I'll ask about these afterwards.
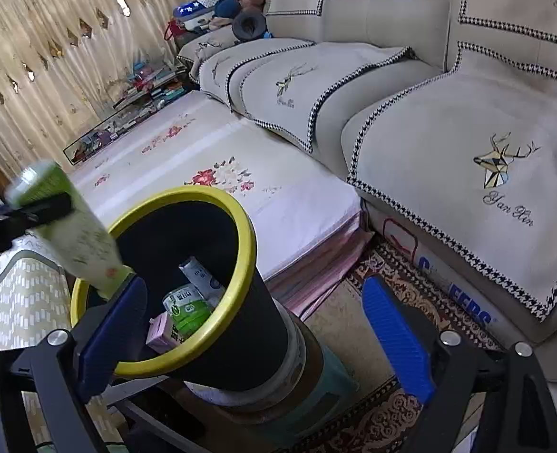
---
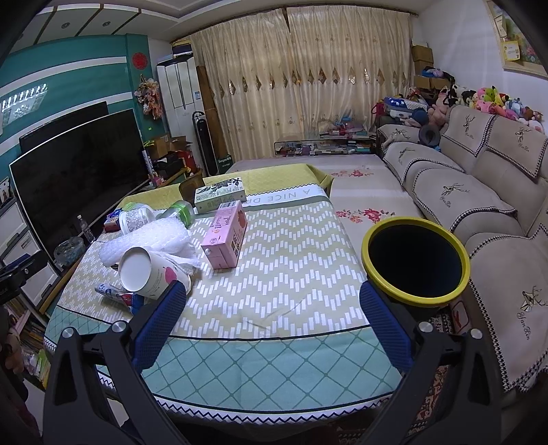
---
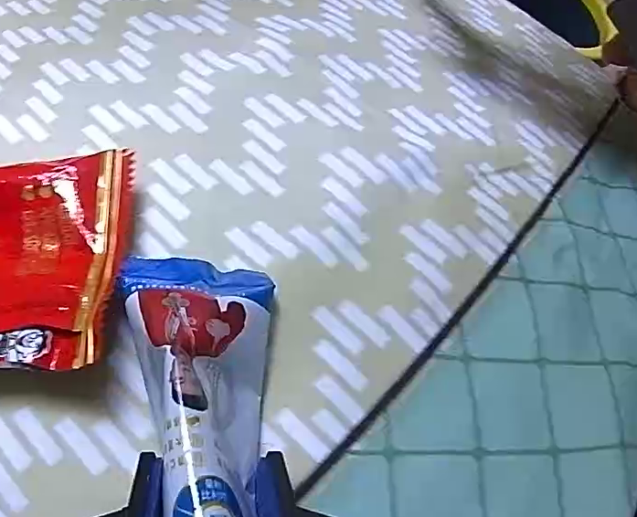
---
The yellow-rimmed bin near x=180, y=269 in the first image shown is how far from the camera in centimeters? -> About 39.2 centimetres.
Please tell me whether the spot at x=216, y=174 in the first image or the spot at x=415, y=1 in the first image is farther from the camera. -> The spot at x=216, y=174 in the first image.
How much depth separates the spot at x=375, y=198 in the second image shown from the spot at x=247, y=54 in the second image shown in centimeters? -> About 74.8 centimetres.
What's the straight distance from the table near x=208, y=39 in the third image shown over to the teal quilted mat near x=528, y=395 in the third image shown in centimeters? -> About 17.2 centimetres.
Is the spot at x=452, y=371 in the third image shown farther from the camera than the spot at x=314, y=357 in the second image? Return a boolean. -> False
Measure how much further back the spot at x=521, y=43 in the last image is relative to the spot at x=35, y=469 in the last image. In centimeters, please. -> About 14.9 centimetres.
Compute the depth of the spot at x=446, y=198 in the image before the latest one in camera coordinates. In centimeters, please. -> About 83.6 centimetres.
